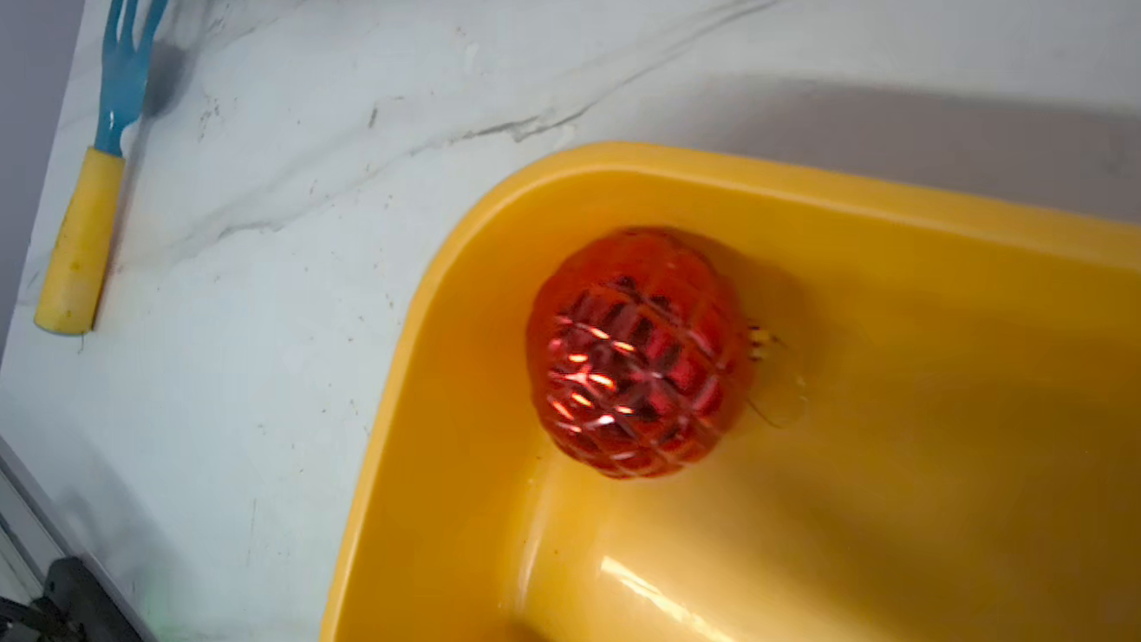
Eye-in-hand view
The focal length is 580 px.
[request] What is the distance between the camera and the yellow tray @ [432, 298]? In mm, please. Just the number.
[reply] 135
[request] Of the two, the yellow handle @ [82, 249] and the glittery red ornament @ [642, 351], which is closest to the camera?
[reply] glittery red ornament
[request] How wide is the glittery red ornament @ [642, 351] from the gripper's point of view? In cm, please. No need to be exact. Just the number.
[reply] 5
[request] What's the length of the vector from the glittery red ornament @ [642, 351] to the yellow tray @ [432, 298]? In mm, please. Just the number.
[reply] 50
